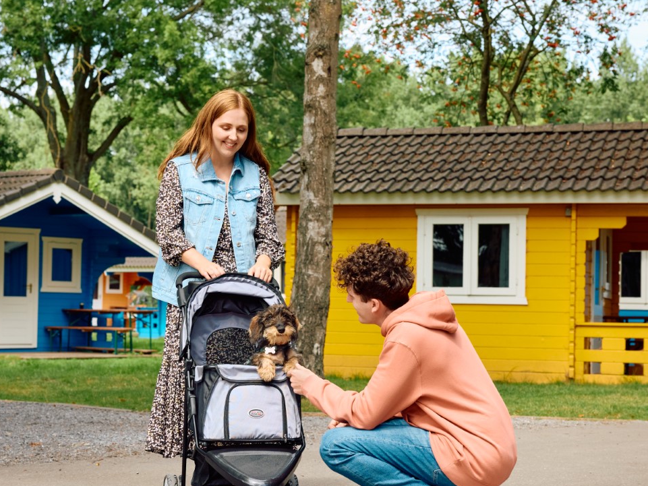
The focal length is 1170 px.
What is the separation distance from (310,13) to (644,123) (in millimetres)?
7256

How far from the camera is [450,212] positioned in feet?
58.8

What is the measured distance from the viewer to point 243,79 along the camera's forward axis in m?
37.2

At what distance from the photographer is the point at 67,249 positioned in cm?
2596

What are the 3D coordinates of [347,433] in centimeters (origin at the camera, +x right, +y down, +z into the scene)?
(11, 85, 522)

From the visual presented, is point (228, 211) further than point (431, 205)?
No

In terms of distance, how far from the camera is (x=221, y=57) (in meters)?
37.7

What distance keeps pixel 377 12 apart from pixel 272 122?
10.4 metres

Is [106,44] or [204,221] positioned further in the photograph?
[106,44]

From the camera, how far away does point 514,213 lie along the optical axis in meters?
17.6

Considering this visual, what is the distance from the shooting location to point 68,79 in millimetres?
40140

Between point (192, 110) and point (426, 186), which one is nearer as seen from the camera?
point (426, 186)

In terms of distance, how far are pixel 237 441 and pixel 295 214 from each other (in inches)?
533

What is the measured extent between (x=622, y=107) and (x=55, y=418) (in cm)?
5377

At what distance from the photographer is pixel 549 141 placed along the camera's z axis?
18.4 meters

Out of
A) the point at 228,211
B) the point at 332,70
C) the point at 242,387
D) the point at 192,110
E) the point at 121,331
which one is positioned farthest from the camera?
the point at 192,110

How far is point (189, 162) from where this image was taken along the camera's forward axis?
627cm

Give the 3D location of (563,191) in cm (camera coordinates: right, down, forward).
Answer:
(338, -73, 1674)

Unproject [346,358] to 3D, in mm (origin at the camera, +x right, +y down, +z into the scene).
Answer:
(347, 1801, 18281)

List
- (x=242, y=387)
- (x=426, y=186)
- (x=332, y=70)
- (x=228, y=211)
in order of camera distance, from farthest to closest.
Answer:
1. (x=426, y=186)
2. (x=332, y=70)
3. (x=228, y=211)
4. (x=242, y=387)

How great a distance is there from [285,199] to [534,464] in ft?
33.4

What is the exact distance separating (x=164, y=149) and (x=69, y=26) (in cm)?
684

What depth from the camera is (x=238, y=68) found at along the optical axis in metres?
37.6
